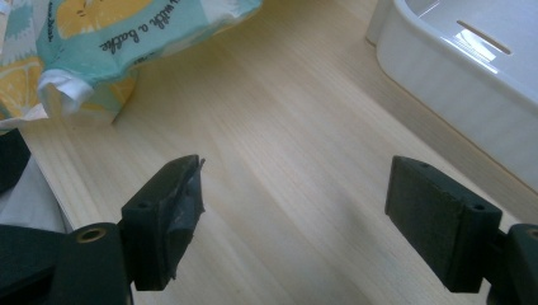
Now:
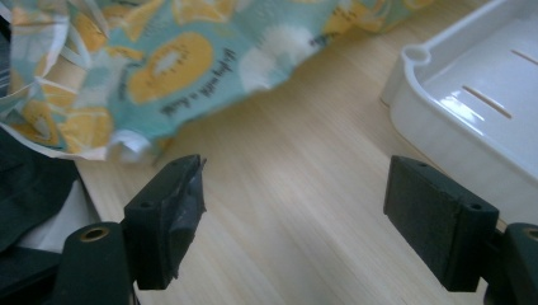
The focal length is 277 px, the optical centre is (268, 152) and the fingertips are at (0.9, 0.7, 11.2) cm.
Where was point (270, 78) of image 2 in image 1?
[239, 5]
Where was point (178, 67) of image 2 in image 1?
out of view
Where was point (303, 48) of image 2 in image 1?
out of view
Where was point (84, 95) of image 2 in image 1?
[11, 46]
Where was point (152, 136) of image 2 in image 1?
[93, 79]
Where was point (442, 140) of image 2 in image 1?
[434, 76]
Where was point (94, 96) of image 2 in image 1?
[22, 44]
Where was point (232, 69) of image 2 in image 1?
out of view
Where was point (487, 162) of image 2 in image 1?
[486, 96]
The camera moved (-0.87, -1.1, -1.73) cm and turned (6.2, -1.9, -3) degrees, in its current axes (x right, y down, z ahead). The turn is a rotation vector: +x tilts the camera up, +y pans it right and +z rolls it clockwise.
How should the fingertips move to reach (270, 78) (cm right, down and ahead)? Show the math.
In image 1: (239, 5)
Lens distortion: small
Corrected for the turn = (239, 5) rotated by (-6.2, 1.9, 3) degrees = (256, 41)
Parallax in y = 41 - 78 = -37 px
Pixels from centre = 41 - 152 = -111 px
Depth = (focal length * move down - pixels from centre * move ahead) / parallax = (277 * (-1.1) - (-111) * (-1.73)) / (-37) = (-304.7 - 192.03) / (-37) = -496.73 / (-37) = 13.4 cm
Right of the camera = (x - centre x) * depth / focal length = (270 - 268) * 13.4 / 277 = 0.1 cm
Down from the camera = (y - centre y) * depth / focal length = (78 - 152) * 13.4 / 277 = -3.6 cm
From the fingertips = (right, down, depth) - fingertips = (0.1, -3.6, 13.4) - (0.9, 0.7, 11.2) = (-0.8, -4.3, 2.2) cm
Between the fingers? no
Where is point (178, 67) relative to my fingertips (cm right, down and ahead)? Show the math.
In image 1: out of view, so can't triangulate
Depth by eye ≈ 13.4 cm
Right of the camera = (x - centre x) * depth / focal length = (178 - 268) * 13.4 / 277 = -4.4 cm
Down from the camera = (y - centre y) * depth / focal length = (67 - 152) * 13.4 / 277 = -4.1 cm
From the fingertips = (right, down, depth) - fingertips = (-4.4, -4.1, 13.4) - (0.9, 0.7, 11.2) = (-5.3, -4.8, 2.2) cm
Between the fingers? no
